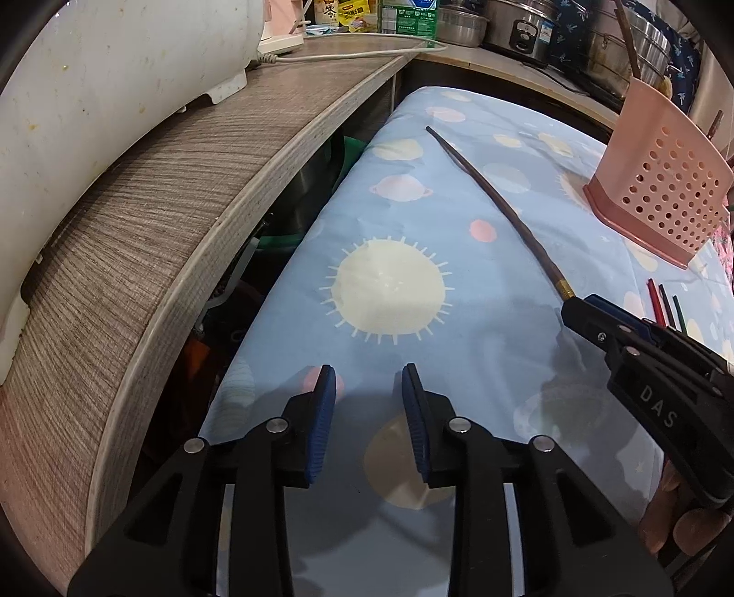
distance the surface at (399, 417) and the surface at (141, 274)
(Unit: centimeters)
12.3cm
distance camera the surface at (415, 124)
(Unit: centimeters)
25.4cm
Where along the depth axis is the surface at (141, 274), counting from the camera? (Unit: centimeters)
8.1cm
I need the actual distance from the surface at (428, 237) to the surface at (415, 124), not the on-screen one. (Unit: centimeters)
16.6cm
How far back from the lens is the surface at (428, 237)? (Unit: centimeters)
17.2cm
